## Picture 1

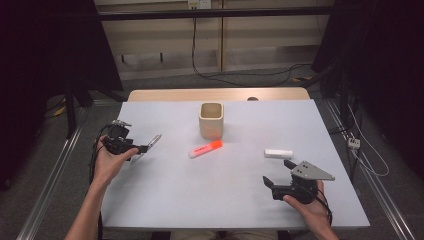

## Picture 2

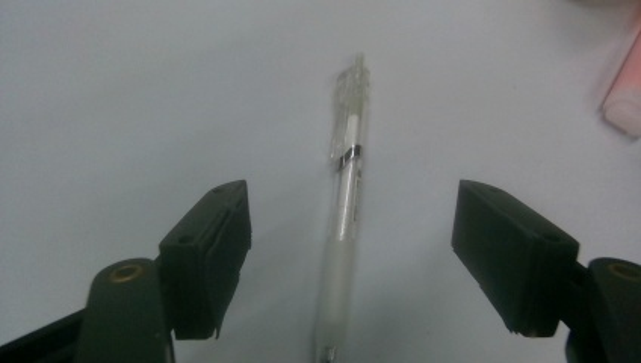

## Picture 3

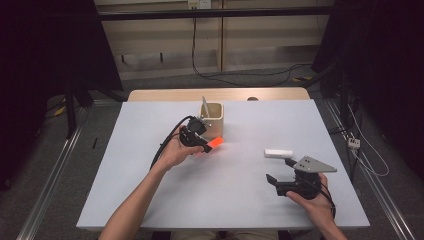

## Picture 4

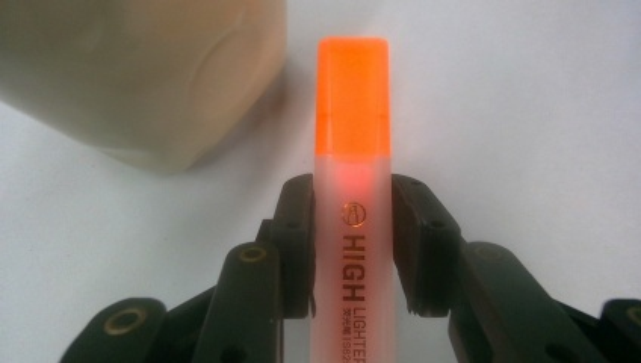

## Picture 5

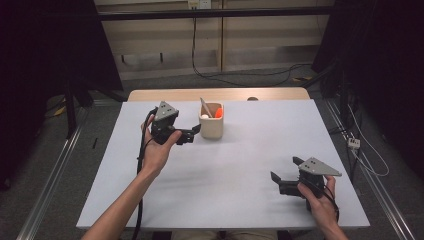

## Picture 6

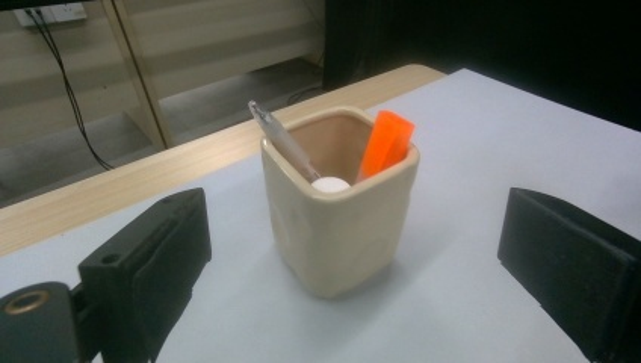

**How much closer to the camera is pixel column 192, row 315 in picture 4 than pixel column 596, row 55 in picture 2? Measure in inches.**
4.9 inches.

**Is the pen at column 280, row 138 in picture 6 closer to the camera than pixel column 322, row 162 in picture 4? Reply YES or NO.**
NO.

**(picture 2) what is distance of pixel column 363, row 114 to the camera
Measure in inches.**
6.3 inches.

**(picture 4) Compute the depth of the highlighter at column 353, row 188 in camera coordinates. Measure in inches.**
3.2 inches.

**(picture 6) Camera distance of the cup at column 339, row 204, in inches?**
6.6 inches.

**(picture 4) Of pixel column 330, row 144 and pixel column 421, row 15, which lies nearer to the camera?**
Pixel column 330, row 144.

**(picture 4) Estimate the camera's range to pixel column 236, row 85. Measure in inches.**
4.3 inches.

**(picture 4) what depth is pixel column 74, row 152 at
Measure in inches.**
5.2 inches.

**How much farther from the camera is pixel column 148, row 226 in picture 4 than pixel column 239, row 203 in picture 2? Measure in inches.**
1.5 inches.

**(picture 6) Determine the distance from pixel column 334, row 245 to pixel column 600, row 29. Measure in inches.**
28.4 inches.

